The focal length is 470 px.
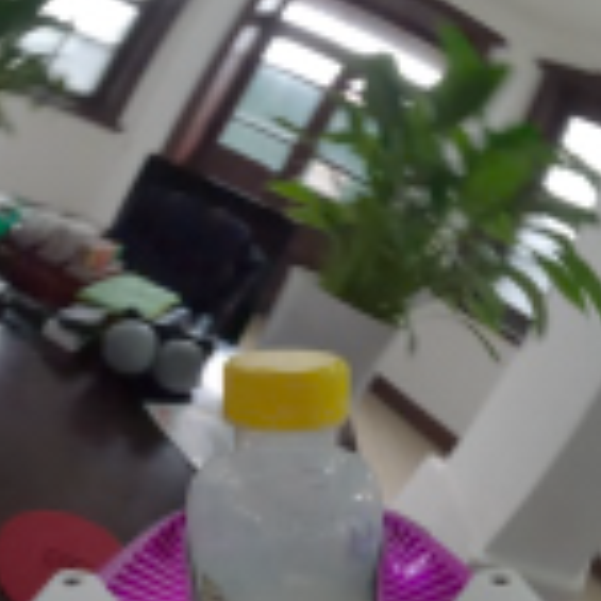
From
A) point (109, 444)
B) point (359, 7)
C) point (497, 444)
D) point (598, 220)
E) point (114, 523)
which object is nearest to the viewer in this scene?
point (114, 523)

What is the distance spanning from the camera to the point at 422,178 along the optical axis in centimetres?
57.2

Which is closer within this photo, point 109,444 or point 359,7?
point 109,444

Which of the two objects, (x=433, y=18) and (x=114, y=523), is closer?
(x=114, y=523)

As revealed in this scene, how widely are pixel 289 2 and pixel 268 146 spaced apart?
127.8 cm

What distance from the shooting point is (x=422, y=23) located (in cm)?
315.9

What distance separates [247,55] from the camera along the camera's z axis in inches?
130.90

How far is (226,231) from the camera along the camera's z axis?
3.223 feet

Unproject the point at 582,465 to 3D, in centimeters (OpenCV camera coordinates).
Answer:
(69.4, 38.9, 92.9)

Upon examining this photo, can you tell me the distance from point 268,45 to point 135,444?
3.67 m

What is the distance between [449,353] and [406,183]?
2.74m

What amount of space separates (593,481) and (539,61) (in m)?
3.16

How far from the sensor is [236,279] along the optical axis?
1.01m

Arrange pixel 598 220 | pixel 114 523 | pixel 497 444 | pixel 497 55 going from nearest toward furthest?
1. pixel 114 523
2. pixel 598 220
3. pixel 497 444
4. pixel 497 55

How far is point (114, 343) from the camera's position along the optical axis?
16.41 inches

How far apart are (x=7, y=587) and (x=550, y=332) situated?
1344mm

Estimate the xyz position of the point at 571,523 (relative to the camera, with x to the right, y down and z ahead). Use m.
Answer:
(0.726, 0.574, 0.964)

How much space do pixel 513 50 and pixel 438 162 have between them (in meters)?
3.26

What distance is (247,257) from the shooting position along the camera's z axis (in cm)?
100.1

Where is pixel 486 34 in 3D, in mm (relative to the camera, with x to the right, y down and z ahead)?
(1416, -2009, 2871)

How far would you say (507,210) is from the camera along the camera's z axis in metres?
0.54

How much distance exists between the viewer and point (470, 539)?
102.2 centimetres

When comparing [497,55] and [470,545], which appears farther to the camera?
[497,55]
